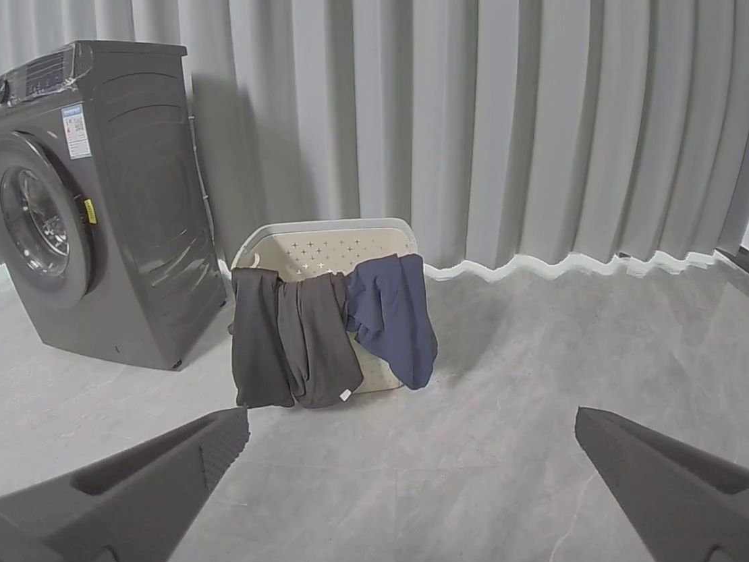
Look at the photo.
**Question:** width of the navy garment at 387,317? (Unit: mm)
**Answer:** Around 152 mm, I'd say.

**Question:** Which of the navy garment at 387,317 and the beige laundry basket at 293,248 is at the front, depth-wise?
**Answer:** The navy garment, by the look of it.

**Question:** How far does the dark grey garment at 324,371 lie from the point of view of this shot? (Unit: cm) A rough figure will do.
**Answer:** About 65 cm.

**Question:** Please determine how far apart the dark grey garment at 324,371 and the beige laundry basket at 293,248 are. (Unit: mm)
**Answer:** Best guess: 345 mm.

